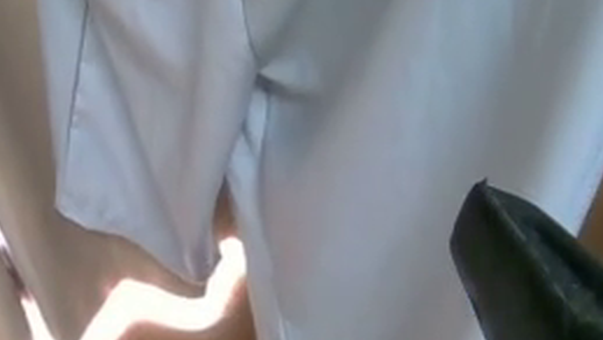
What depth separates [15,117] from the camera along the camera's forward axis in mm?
614

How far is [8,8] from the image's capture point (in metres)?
0.57

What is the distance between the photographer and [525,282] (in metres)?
0.14

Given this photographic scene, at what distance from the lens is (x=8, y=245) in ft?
2.26

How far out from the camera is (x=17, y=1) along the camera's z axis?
1.893 feet
